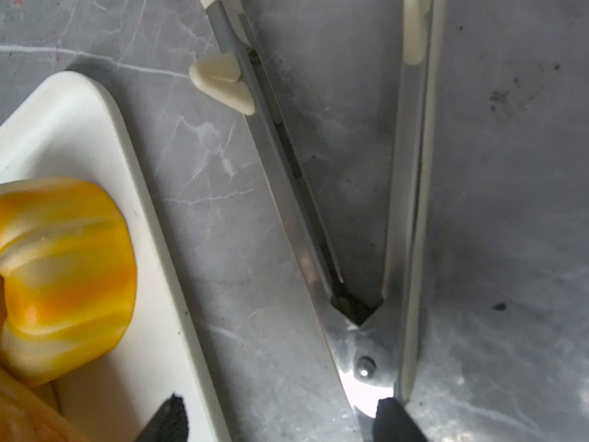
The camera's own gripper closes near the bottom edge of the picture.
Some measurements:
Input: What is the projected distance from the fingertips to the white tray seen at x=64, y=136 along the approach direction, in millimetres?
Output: ~130 mm
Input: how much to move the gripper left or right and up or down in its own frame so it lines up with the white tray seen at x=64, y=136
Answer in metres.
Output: 0.111 m to the left and 0.031 m up
